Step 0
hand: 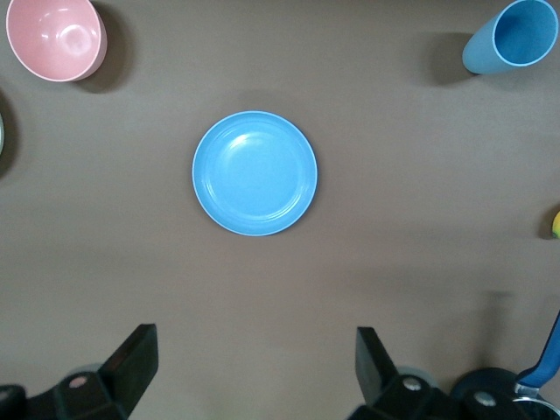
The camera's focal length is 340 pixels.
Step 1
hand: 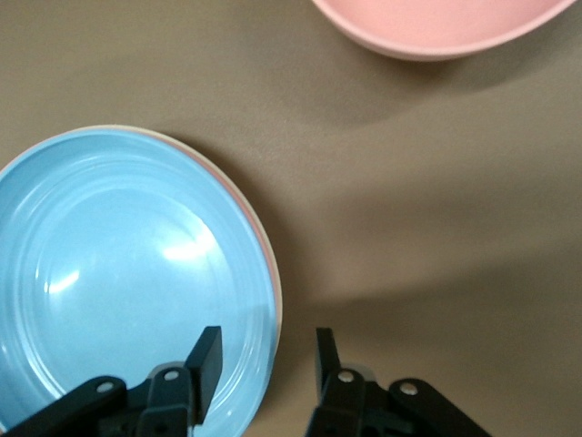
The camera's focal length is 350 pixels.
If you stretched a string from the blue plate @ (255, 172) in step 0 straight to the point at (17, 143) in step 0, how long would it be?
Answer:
40.4cm
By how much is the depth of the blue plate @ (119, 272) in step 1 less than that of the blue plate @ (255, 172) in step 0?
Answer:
33.7cm
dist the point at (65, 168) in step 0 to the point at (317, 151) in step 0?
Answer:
42.6cm
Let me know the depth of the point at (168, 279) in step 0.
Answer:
60.1cm
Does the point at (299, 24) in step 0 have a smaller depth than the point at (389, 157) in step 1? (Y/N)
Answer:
N
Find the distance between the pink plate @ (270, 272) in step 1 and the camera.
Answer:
18.3cm
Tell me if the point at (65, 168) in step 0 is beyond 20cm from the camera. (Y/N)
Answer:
Y
